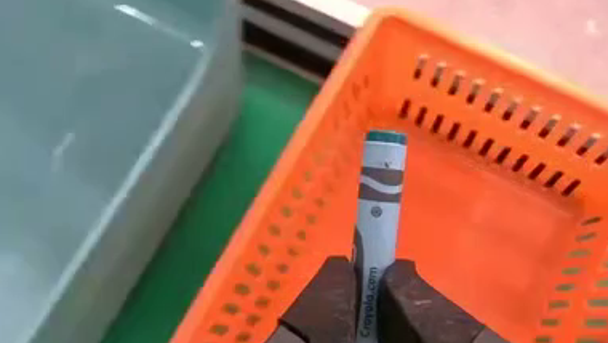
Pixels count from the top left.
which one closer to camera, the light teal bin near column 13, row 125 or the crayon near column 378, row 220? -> the crayon
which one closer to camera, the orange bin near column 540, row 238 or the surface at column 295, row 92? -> the orange bin near column 540, row 238
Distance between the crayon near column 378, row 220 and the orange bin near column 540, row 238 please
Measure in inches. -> About 5.0 in apart.
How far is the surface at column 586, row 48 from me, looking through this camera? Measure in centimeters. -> 94.0 cm or so.
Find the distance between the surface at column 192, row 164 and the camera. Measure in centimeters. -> It's roughly 18.5 cm from the lens.
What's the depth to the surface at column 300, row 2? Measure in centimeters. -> Roughly 22.6 cm.
